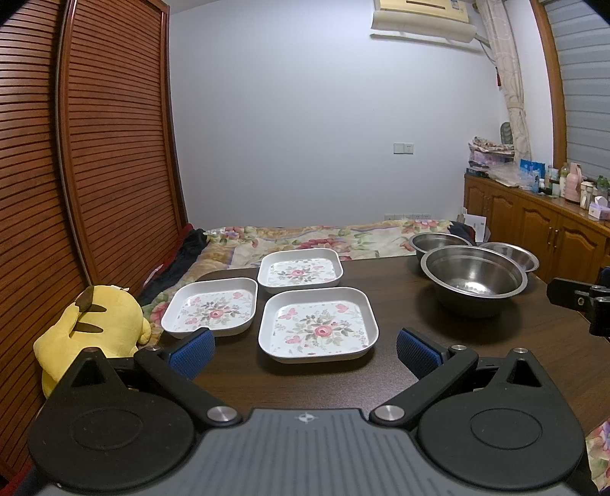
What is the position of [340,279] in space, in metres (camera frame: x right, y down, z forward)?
(0.058, 0.024, 0.514)

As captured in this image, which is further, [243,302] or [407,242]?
[407,242]

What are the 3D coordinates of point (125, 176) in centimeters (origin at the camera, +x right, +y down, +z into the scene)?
(-70.9, -34.6, 89.7)

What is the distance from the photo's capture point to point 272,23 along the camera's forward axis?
167.3cm

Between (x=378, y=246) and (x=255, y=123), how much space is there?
1461 mm

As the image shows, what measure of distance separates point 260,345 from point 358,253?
101.6 centimetres

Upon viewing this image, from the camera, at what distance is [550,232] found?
1.168 metres

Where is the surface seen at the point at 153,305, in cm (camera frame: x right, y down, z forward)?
(-51.8, 13.3, 84.7)

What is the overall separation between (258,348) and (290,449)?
1.065 ft

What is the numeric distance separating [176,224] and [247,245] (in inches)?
15.58

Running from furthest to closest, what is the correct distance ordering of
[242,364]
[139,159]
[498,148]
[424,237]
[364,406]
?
[498,148] → [139,159] → [424,237] → [242,364] → [364,406]

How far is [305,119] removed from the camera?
2.029 metres

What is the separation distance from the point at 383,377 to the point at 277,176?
84.04 inches

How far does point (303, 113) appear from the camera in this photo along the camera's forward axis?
79.17 inches

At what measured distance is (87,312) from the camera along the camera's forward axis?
575 millimetres

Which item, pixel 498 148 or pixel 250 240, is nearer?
pixel 250 240

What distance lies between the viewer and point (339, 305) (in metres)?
0.434

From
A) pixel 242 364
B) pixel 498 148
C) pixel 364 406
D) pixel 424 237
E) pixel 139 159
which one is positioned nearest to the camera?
pixel 364 406

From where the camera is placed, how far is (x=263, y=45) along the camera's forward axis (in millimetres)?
1760

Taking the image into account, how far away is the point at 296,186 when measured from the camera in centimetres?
225.5

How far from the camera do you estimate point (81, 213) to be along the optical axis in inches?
25.85

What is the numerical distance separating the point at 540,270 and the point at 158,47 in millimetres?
2440

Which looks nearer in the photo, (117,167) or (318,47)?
(117,167)
